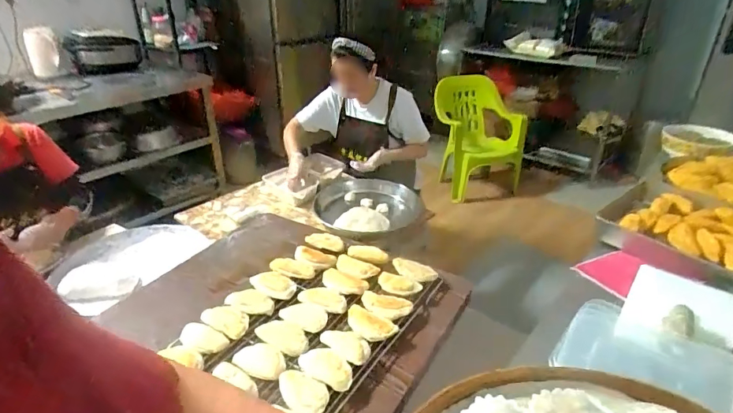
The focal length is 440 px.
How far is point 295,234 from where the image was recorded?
1095mm

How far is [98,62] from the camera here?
2274mm

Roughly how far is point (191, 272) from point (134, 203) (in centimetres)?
165.9

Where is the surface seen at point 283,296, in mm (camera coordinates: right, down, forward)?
(-163, 177, 861)

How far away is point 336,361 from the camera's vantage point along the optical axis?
717 mm

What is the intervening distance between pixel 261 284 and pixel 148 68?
85.83 inches

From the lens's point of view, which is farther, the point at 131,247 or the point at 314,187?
the point at 314,187

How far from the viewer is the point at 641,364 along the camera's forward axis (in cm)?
67.9

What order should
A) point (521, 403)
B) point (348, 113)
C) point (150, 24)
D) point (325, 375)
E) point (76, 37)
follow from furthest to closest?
point (150, 24), point (76, 37), point (348, 113), point (325, 375), point (521, 403)

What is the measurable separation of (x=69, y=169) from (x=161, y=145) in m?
1.07

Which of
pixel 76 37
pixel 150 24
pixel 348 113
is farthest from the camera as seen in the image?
pixel 150 24

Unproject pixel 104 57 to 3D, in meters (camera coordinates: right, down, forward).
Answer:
(-1.350, -0.765, 2.266)

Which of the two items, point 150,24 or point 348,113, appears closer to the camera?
point 348,113

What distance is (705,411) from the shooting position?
53.1cm

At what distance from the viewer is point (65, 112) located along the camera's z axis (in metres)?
2.13

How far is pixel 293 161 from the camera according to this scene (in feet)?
5.69

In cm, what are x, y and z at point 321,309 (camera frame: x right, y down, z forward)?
(-8.4, 19.4, 83.0)

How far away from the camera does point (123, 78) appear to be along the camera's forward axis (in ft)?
7.76

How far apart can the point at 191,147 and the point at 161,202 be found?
1.187 feet

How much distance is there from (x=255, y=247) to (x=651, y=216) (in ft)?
3.08

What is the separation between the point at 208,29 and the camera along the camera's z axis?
2.55 m

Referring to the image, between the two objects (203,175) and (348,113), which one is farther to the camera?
(203,175)

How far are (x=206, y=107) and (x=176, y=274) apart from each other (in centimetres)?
186.8
